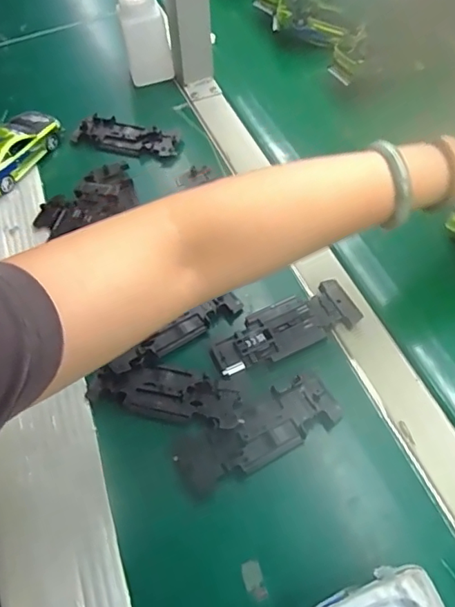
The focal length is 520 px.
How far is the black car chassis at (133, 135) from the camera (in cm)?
59.5
